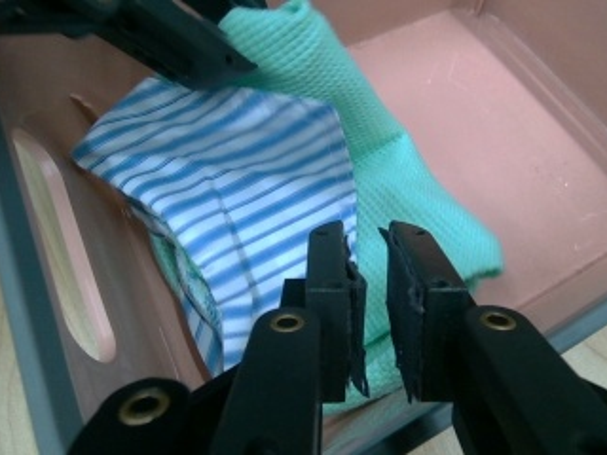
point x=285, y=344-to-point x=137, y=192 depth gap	10 centimetres.
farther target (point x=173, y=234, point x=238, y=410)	Point x=173, y=234.
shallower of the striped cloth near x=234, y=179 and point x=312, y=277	Point x=312, y=277.
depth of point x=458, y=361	7 centimetres.
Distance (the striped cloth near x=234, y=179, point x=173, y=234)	3 centimetres.
